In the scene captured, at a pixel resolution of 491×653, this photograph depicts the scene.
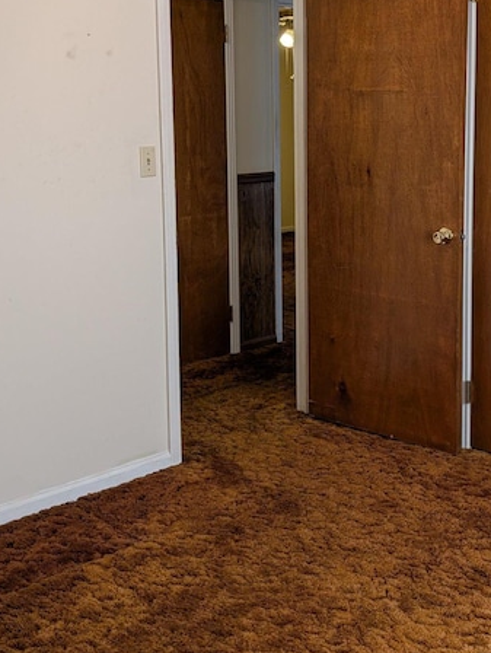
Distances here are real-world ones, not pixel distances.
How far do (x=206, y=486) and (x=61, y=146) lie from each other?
134cm

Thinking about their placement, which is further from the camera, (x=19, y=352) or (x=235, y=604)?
(x=19, y=352)

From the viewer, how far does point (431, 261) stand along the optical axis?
3.42 m

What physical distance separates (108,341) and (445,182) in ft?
4.63

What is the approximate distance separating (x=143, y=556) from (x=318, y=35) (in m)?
2.18

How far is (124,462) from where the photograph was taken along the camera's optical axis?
340 cm

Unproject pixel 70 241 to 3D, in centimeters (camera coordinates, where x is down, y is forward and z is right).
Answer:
(-30, 309, -61)

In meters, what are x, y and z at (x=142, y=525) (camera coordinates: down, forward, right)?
(0.66, 3.05, -0.34)

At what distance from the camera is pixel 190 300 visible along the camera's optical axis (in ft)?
15.9

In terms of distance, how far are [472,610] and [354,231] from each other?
1675mm

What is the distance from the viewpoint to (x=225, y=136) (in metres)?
4.86

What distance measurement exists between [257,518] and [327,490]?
32 centimetres

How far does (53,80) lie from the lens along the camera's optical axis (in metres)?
2.94

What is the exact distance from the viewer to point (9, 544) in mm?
2932

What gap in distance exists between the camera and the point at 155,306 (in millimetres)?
3383

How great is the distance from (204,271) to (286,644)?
2771 millimetres

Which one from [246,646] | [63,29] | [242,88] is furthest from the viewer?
[242,88]

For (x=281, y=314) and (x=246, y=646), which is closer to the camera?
(x=246, y=646)

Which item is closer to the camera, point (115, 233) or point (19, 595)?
point (19, 595)

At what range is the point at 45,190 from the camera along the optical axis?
2995 millimetres

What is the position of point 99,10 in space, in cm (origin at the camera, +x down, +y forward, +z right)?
(-111, 301, -52)

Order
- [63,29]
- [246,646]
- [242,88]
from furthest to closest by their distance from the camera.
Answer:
[242,88], [63,29], [246,646]

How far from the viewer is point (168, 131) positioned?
3.29m
